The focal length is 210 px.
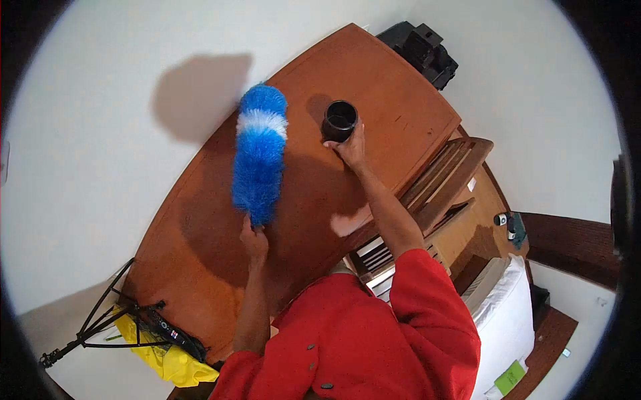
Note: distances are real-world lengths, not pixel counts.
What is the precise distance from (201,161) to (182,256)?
351 mm

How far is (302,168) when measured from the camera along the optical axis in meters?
0.61

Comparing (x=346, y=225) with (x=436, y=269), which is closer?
(x=436, y=269)

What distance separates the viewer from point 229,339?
647mm

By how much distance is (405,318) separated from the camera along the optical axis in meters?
0.23

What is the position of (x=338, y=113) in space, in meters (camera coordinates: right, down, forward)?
(0.075, -0.281, 0.572)

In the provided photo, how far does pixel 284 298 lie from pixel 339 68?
78.9cm

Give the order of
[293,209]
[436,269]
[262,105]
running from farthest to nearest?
[293,209], [262,105], [436,269]

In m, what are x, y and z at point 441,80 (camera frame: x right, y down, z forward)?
(0.729, -0.717, 0.840)

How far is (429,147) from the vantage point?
603 mm

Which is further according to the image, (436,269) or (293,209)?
(293,209)

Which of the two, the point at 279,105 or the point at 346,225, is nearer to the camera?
the point at 279,105

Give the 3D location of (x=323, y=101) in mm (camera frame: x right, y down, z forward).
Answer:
(32, -334, 594)

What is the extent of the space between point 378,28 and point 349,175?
3.138 ft

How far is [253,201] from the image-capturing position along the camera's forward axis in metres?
0.56

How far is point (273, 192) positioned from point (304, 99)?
1.025 feet

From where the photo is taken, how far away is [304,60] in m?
0.58

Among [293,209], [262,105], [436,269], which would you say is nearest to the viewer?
[436,269]

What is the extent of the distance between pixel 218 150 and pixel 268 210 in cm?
27.8

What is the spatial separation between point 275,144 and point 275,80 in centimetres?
24.8

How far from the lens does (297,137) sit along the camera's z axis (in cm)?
61.1

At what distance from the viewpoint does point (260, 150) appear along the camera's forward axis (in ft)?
1.79

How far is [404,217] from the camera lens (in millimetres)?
410
